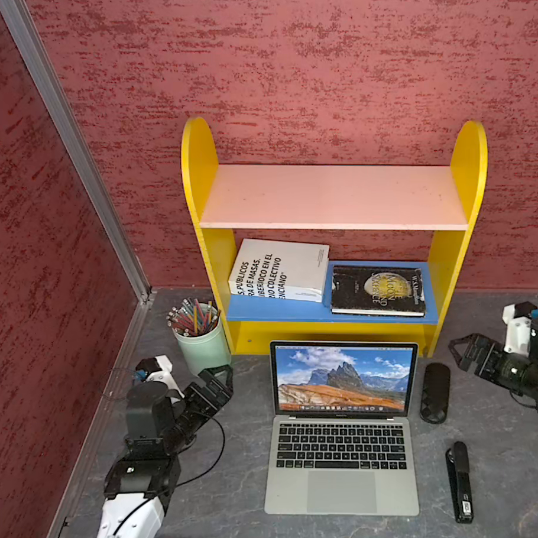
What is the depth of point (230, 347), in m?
1.07
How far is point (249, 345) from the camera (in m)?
1.08
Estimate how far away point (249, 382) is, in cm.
104.8
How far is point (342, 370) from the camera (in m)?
0.90
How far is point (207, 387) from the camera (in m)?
0.71
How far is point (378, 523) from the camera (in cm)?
83.4
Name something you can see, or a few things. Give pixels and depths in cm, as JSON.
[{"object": "black book with gold emblem", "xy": [378, 291], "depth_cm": 100.9}, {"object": "black stapler", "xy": [463, 508], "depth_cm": 82.1}, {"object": "coloured pencils bundle", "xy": [193, 317], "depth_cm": 96.8}]
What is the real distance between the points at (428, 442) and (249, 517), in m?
0.41
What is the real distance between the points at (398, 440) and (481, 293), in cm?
54.8
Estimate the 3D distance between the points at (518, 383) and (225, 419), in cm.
62.6
